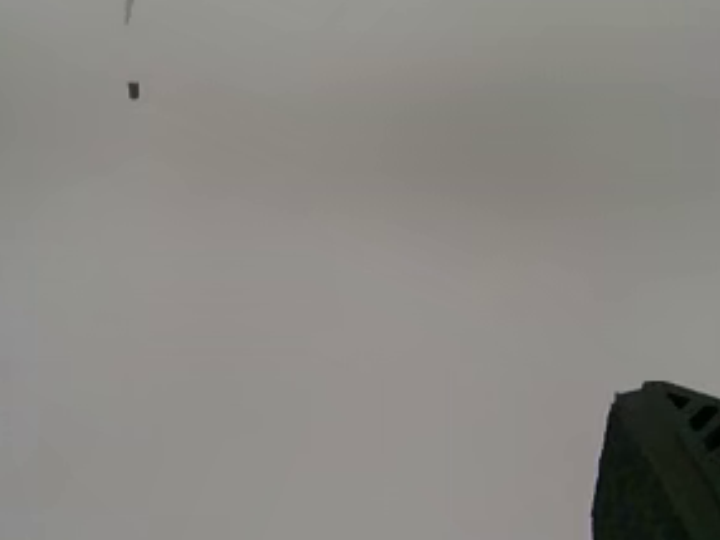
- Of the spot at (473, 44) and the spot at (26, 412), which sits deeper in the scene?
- the spot at (473, 44)
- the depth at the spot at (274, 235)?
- 34.2 cm
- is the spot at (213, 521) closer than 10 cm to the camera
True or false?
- false
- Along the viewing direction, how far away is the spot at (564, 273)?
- 35.7 cm
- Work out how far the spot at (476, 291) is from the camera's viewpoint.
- 34.9 cm
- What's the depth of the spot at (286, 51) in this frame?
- 36.1 cm
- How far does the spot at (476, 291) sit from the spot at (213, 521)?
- 12.0 cm
